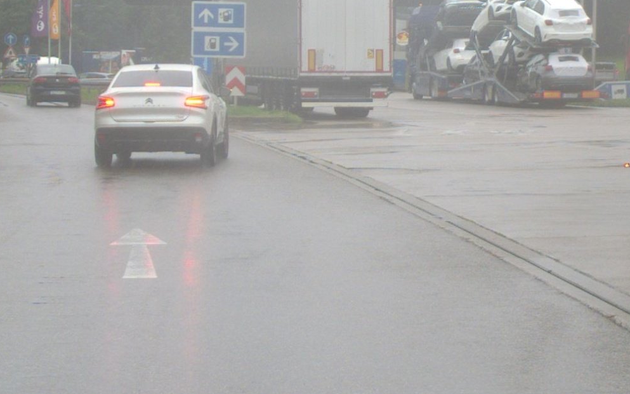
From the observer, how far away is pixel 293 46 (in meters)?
57.2

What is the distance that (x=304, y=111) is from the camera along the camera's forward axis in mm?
54172

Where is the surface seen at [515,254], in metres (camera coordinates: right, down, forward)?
(1.61, 0.46, 17.49)

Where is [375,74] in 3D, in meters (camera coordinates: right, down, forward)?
(1.61, -3.22, 57.33)

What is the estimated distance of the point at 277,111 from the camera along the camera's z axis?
53.9m

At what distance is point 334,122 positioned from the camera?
188ft

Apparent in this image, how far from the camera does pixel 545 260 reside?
1672 cm

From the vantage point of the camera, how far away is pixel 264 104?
5637cm

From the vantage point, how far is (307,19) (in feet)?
188

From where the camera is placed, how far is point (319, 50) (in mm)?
56881

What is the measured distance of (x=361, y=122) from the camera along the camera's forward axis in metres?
57.3
